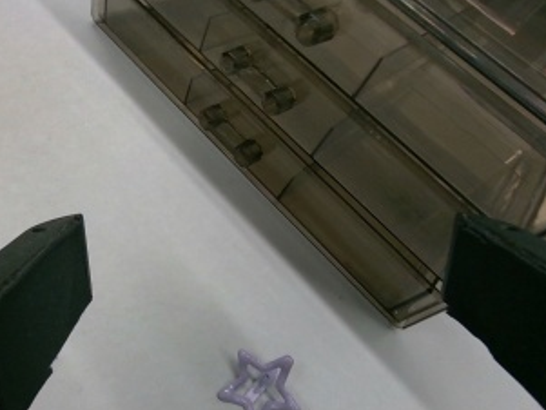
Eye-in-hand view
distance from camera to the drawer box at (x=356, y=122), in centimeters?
15 cm
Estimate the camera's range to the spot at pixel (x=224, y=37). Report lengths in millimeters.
166 mm
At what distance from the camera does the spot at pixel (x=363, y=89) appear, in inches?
6 in
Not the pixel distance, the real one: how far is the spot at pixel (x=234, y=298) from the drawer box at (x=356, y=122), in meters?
0.08 m
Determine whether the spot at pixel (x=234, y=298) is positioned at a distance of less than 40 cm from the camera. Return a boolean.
true
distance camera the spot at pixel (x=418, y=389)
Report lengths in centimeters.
17 cm
